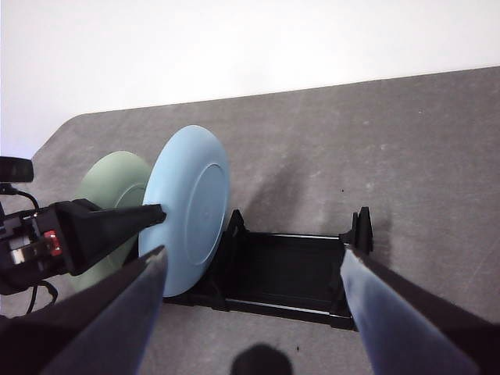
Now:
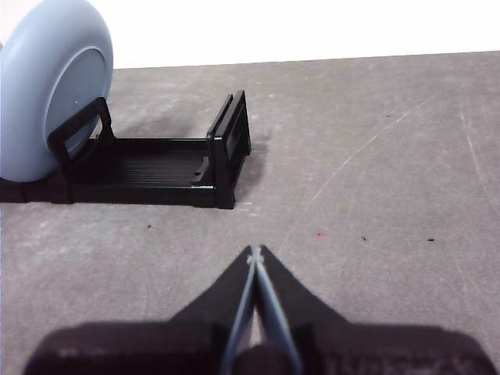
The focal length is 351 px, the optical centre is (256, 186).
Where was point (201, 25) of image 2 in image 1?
[298, 53]
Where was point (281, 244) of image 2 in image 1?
out of view
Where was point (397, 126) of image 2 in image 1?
out of view
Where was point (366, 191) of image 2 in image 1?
out of view
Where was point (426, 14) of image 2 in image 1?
out of view
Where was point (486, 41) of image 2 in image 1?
out of view
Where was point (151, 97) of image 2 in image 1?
[261, 150]
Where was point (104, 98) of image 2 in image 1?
[237, 210]
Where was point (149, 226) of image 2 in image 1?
[298, 348]
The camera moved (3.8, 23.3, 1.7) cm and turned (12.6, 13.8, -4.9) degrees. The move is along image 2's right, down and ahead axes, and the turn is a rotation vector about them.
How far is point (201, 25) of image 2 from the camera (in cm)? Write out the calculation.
In image 1: (298, 53)
Lens distortion: small
Corrected for the turn = (298, 53) rotated by (-12.6, -13.8, 4.9) degrees = (220, 136)
Parallax in y = 136 − 25 = 111 px
Pixels from centre = 136 − 186 = -50 px
Depth = (focal length × move down − pixels from centre × move ahead) ÷ parallax = (351 × 23.3 − (-50) × 1.7) ÷ 111 = (8178.3 − (-85)) ÷ 111 = 8263.3 ÷ 111 = 74.4 cm
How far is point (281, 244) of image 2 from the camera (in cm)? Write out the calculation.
In image 1: out of view, so can't triangulate
Depth by eye ≈ 30.3 cm
